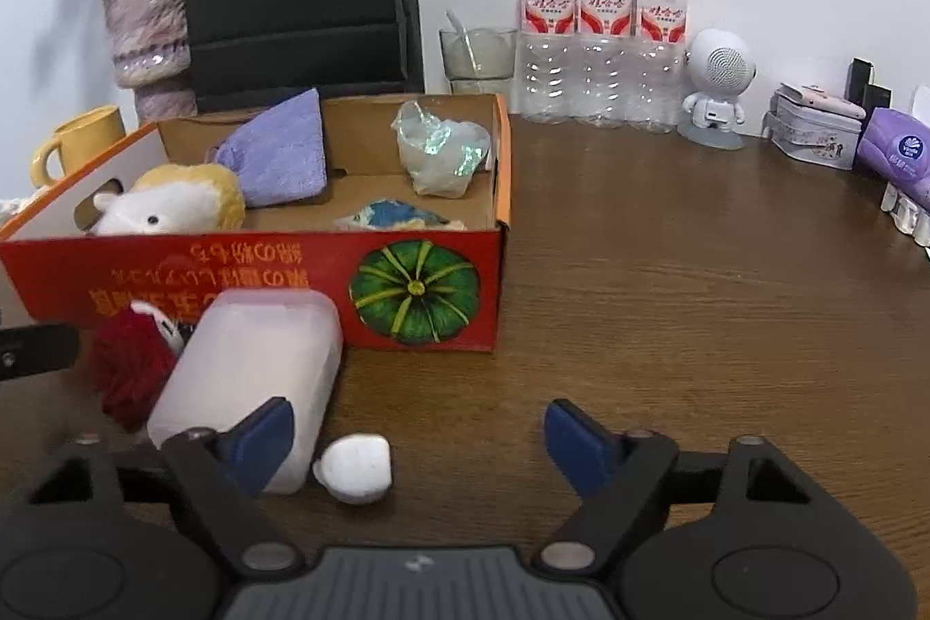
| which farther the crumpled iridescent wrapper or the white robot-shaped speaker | white robot-shaped speaker |
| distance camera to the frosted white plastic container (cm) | 19.3 |
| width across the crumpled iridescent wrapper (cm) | 6.6 |
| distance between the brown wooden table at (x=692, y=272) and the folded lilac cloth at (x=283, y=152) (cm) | 31.7 |
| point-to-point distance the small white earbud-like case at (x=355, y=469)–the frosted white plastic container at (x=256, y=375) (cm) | 5.4 |
